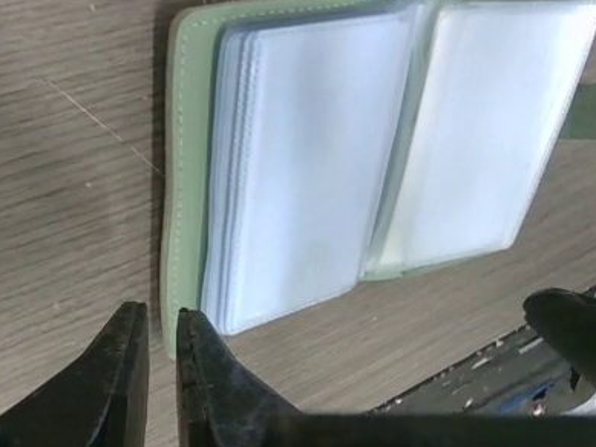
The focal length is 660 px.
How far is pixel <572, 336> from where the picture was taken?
Looking through the camera, pixel <572, 336> is about 19.9cm away.

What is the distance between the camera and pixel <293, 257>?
The image puts pixel <293, 257> at a depth of 20.4cm.

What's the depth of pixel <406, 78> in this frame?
The camera is separated from pixel <406, 78> by 19.9cm.

